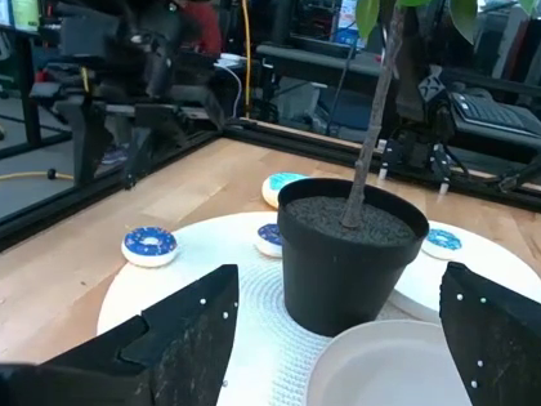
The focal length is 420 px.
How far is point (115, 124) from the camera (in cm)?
41.1
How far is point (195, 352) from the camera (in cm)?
7.2
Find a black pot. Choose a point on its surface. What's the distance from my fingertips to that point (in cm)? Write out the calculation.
Where the fingertips would meet: pixel (342, 285), depth ~ 11.0 cm
Black pot: pixel (348, 254), depth ~ 29.0 cm
Forward = object depth - fingertip depth = 29.0 - 11.0 = 18.0 cm
Right of the fingertips ~ 2.1 cm
Down from the fingertips ~ 1.0 cm
Distance = sqrt(forward**2 + right**2 + down**2) = sqrt(18.0**2 + 2.1**2 + 1.0**2) = 18.1 cm
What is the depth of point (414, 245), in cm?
30.1
